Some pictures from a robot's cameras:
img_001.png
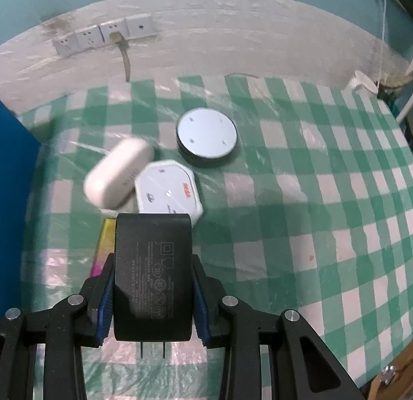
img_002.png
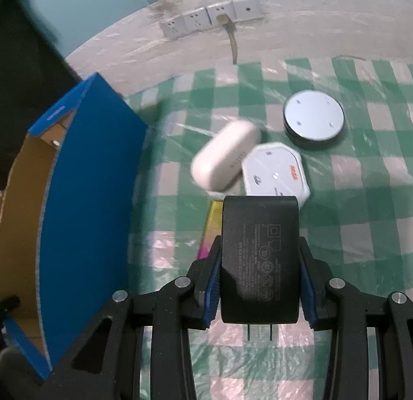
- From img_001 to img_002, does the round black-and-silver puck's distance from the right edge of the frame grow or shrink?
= shrink
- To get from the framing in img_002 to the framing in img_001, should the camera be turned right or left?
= right
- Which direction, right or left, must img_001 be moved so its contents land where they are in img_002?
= right
